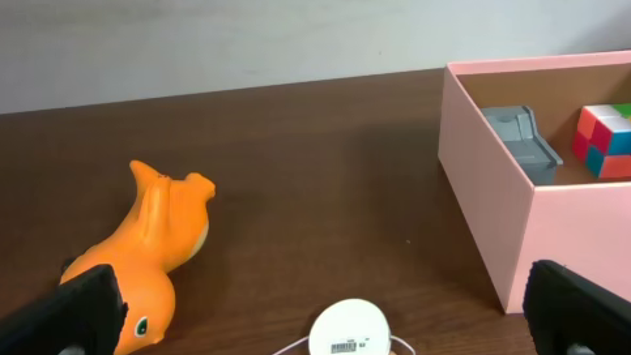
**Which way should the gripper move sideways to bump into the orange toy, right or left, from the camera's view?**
Left.

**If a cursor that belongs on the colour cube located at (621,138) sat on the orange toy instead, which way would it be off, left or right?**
Left.

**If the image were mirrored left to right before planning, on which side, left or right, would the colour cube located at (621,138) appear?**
Left.

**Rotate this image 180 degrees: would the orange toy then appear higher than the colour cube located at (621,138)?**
Yes.

